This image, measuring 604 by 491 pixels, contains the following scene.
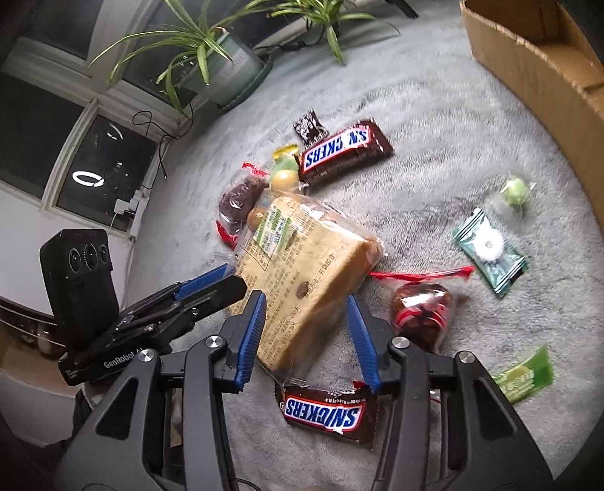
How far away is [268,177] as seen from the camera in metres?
0.232

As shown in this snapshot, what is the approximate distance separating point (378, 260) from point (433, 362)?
7.2 centimetres

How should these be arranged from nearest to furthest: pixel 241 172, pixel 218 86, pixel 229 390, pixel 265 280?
pixel 229 390
pixel 265 280
pixel 241 172
pixel 218 86

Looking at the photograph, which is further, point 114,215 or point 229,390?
point 114,215

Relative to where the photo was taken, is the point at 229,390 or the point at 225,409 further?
the point at 225,409

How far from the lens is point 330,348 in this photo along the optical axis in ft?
0.467

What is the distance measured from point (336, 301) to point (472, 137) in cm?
14.2

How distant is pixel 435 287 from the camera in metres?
0.099

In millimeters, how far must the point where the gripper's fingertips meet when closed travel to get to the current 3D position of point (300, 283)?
12

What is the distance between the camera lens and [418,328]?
91mm

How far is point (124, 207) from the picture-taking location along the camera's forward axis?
57.7 cm

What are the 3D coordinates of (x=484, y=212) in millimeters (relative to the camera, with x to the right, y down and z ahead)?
(105, -15, 104)

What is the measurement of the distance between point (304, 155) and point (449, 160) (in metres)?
0.112

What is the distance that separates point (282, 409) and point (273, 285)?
9.8 cm

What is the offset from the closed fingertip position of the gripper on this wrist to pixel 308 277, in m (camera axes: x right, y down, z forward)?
(0.002, -0.015, 0.003)

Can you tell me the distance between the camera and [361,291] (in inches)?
5.53

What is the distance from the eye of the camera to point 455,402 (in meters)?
0.050

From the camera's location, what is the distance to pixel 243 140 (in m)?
0.300

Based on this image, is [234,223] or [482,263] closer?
[482,263]

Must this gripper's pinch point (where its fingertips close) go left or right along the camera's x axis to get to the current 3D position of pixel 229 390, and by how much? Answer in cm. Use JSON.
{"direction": "left", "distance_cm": 2.6}

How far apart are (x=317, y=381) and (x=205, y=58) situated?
0.417 meters

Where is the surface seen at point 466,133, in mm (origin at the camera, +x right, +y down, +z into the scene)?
(112, -72, 118)

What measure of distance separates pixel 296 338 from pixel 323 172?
12.1 cm

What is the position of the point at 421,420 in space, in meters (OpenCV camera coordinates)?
(0.031, 0.048, 0.041)

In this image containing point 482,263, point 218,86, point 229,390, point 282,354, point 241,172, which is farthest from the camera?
point 218,86

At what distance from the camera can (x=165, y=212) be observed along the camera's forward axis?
1.471 ft

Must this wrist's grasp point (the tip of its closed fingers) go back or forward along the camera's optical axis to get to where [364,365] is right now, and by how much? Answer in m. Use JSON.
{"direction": "back", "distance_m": 0.051}
